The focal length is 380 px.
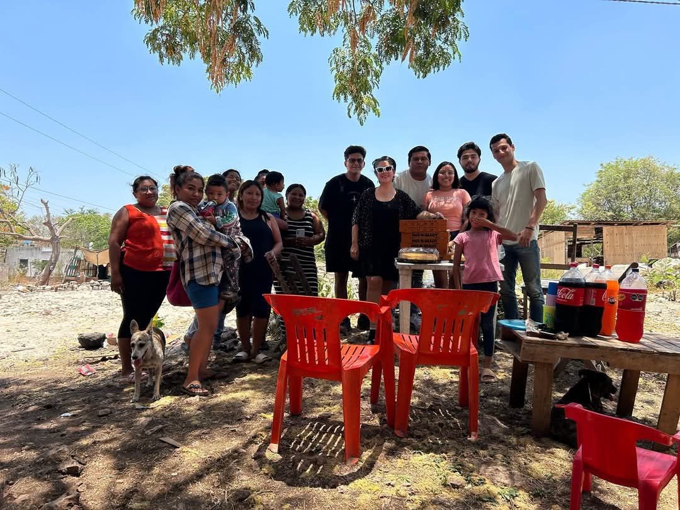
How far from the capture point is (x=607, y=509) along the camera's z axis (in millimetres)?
1945

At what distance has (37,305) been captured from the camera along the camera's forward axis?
9422 millimetres

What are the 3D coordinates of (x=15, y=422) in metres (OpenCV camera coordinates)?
(-2.50, 1.29, 2.95)

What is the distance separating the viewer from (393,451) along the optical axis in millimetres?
2465

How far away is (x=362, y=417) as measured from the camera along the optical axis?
2.96m

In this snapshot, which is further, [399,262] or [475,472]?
[399,262]

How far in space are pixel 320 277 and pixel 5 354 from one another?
5.47m

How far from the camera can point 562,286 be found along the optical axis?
256 centimetres

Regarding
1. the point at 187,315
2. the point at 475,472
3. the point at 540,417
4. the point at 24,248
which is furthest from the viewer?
the point at 24,248

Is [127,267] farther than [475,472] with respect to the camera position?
Yes

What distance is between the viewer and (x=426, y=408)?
312cm

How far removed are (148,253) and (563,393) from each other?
13.3ft

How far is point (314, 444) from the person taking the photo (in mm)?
2566

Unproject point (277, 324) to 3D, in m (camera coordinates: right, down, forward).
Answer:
(-0.83, 0.94, 5.14)

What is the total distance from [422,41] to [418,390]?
440 centimetres

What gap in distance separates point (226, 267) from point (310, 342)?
4.82ft

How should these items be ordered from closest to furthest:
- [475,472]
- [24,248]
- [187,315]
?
[475,472] → [187,315] → [24,248]

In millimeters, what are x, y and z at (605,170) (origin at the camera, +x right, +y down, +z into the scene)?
(28037, -8880, 40406)

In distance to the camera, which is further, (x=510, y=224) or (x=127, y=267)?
(x=510, y=224)

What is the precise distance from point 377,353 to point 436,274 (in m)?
2.32

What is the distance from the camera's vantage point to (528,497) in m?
2.03

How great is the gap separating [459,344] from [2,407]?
3.88 meters

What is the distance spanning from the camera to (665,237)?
15539 mm
